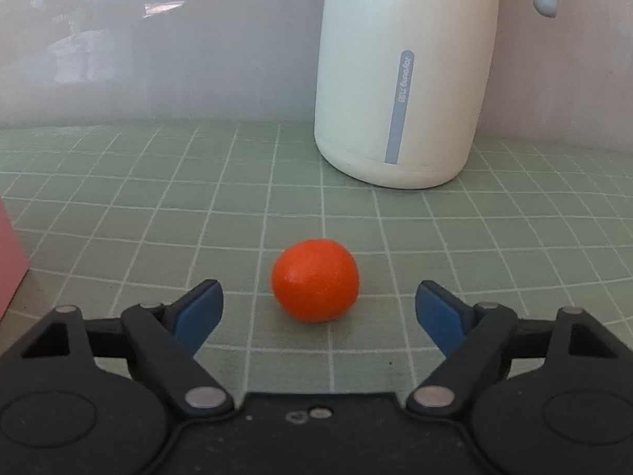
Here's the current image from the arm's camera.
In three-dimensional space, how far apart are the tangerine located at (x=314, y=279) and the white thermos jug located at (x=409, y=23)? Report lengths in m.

Roughly 0.159 m.

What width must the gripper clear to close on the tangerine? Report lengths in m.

Roughly 0.038 m.

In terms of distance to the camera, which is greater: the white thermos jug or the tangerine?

The white thermos jug.

